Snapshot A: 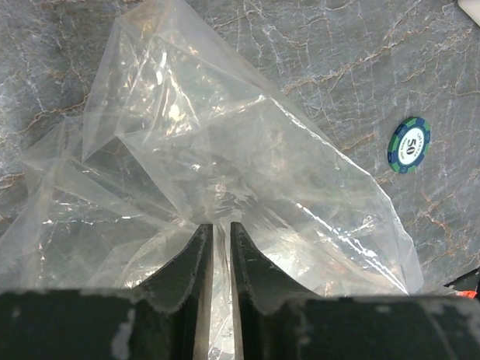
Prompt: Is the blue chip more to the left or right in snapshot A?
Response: right

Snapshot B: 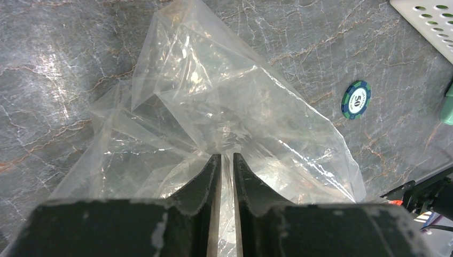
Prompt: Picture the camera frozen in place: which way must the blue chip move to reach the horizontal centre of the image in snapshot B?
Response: left

